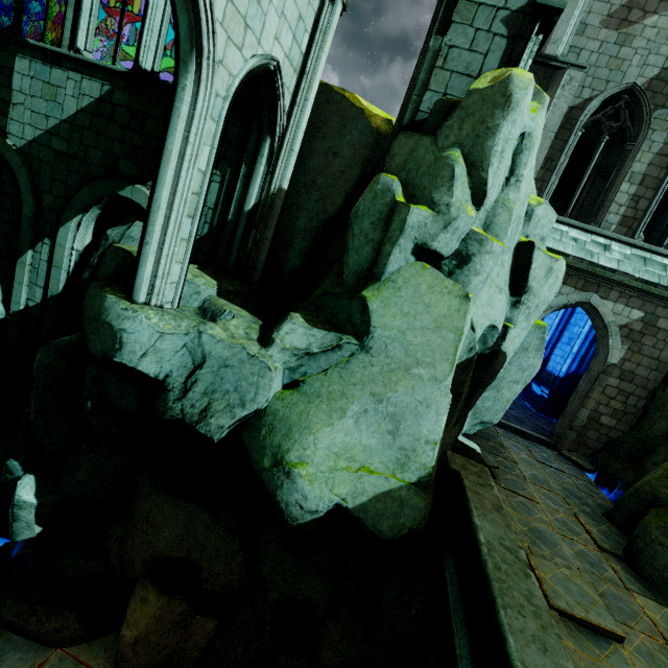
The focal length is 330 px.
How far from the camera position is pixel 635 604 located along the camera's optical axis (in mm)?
5750

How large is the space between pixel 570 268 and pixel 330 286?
9.11 meters

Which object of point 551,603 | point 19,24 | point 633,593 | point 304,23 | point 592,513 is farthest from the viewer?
point 19,24

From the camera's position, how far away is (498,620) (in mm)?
3734

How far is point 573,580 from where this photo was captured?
222 inches

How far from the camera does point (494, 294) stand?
7277mm

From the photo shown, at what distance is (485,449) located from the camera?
32.7ft

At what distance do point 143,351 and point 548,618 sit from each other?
6823mm

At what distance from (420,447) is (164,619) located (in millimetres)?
7043

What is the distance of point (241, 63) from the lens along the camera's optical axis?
581 cm

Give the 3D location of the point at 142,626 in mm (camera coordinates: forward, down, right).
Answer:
(7121, 6242, -4084)

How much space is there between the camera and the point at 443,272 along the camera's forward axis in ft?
19.8

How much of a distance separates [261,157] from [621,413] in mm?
14019

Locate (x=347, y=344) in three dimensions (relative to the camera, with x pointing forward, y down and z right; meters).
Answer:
(5.77, 0.19, 0.23)

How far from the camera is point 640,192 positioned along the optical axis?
36.2ft

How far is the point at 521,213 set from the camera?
7.44m

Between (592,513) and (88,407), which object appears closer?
(88,407)

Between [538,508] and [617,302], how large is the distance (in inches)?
300

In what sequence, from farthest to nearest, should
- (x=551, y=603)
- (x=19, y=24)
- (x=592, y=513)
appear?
1. (x=19, y=24)
2. (x=592, y=513)
3. (x=551, y=603)

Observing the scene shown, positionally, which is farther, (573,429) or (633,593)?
(573,429)

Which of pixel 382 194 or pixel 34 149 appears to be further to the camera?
pixel 34 149

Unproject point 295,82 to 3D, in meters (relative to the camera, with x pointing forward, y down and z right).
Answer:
(7.67, -5.77, -0.88)

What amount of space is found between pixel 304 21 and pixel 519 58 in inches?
176
